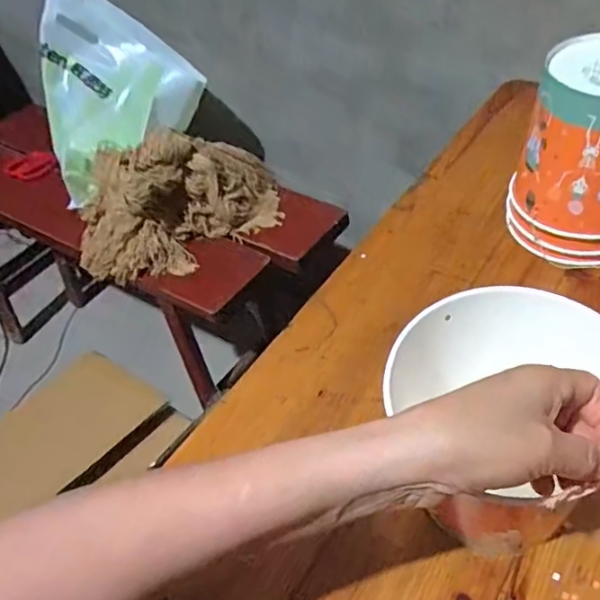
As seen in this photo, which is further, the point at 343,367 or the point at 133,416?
the point at 133,416

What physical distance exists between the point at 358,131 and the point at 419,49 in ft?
0.661

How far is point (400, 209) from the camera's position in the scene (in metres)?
0.685

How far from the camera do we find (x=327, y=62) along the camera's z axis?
112.4 cm

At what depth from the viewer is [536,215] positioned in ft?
1.807

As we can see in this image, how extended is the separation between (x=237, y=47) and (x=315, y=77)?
155 mm

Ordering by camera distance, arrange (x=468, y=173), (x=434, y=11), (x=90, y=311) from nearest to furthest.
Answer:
(x=468, y=173) < (x=434, y=11) < (x=90, y=311)

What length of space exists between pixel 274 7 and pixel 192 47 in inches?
7.27

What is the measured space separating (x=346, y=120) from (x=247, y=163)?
0.806ft

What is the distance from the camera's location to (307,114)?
3.929 feet

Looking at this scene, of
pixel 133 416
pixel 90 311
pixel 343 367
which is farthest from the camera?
pixel 90 311

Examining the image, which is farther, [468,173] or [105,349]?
[105,349]

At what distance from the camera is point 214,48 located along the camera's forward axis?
1.181 metres

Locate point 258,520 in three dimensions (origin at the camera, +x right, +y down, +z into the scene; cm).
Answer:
(-1.8, 10.0, 22.9)

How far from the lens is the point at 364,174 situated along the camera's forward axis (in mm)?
1209

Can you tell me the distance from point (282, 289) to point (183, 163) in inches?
10.25

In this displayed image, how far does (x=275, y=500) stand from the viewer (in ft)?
0.740

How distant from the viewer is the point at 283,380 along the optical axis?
516 mm

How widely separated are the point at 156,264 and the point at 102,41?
44.4 centimetres

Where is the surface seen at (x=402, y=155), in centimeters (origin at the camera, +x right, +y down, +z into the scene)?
(22.6, -28.8, 114.5)

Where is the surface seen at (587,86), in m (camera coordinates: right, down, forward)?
(0.265, -0.190, 0.483)

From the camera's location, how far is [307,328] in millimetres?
556

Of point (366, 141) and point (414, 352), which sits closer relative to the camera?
point (414, 352)
